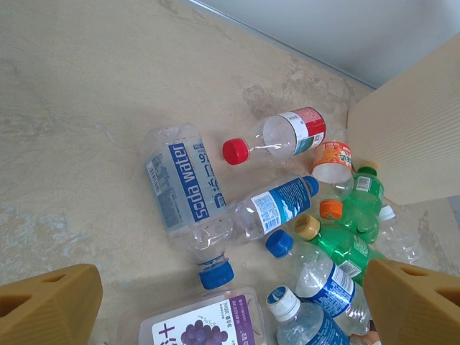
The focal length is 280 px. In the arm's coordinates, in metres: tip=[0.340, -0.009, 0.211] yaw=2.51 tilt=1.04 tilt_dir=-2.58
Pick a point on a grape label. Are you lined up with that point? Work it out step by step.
Grape label: pixel (223, 323)
Spot straight below the gripper: (108, 296)
Gap right in the image ≈ 0.094 m
Gap up in the image ≈ -0.020 m
Image right, in the arm's axes = (cos(yaw), sin(yaw)) = (cos(2.51), sin(2.51)) = (-0.807, 0.590)
Image up, in the arm's axes = (-sin(yaw), cos(yaw)) = (-0.590, -0.807)
Move = gap right · image right + gap up · image up = 0.094 · (-0.807, 0.590) + (-0.020) · (-0.590, -0.807) = (-0.064, 0.072) m
Target = tip + move = (0.340, -0.009) + (-0.064, 0.072) = (0.276, 0.063) m
Length of the move = √((-0.064)² + 0.072²) = 0.096 m
Lined up (within 0.02 m)? 0.096 ≥ 0.02, so no
